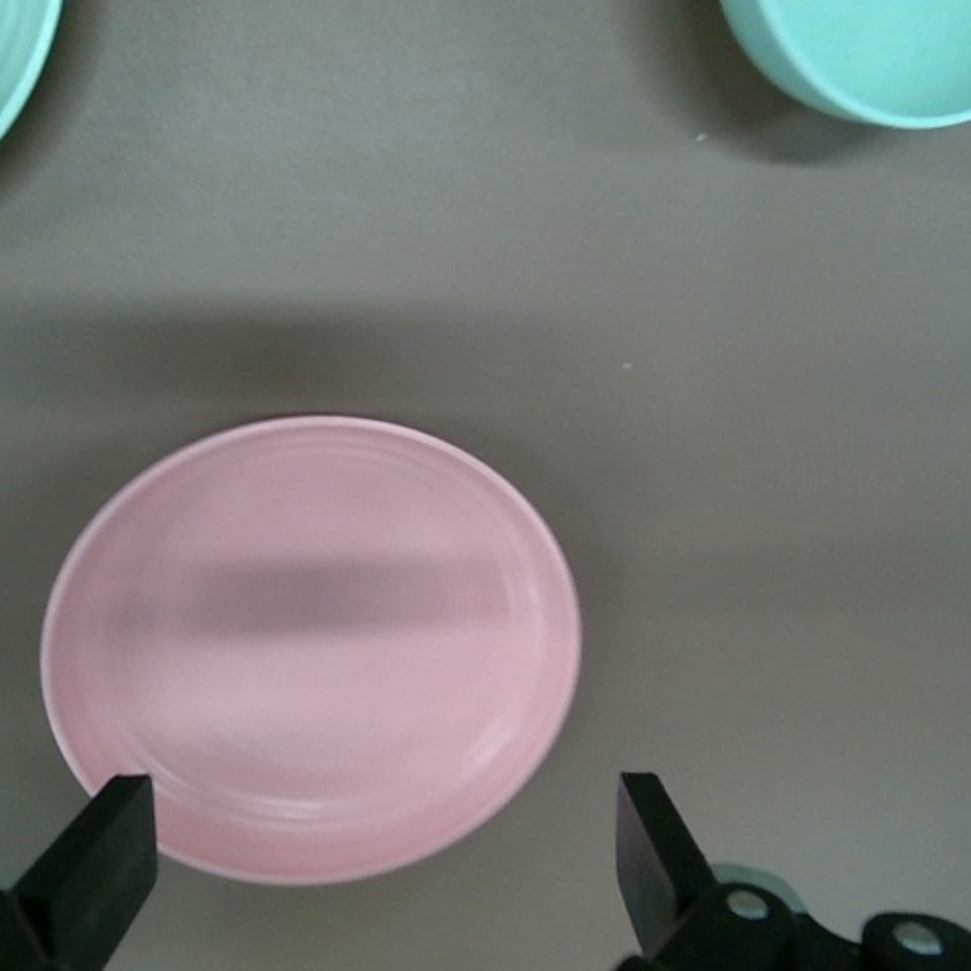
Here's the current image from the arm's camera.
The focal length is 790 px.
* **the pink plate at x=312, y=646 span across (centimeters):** 20
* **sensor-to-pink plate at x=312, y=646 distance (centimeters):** 31
